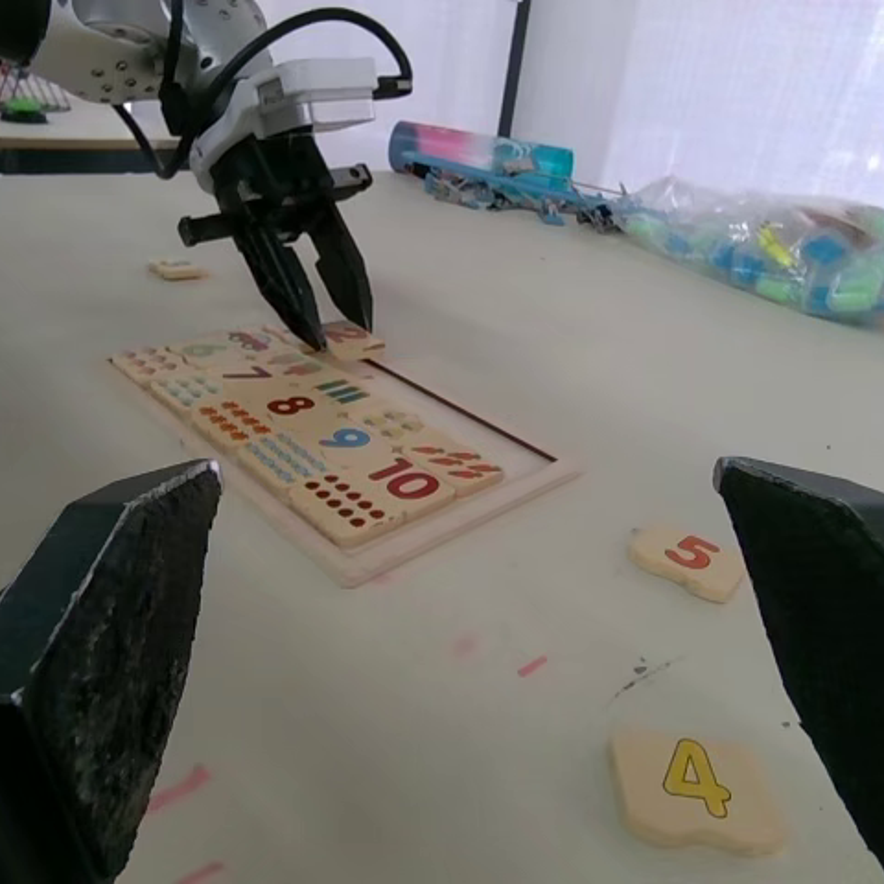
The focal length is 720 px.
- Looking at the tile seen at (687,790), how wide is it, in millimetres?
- Looks like 38 mm.
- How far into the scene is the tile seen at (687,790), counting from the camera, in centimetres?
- 16.8 cm from the camera.
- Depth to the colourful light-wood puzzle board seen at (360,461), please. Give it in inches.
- 11.1 in.
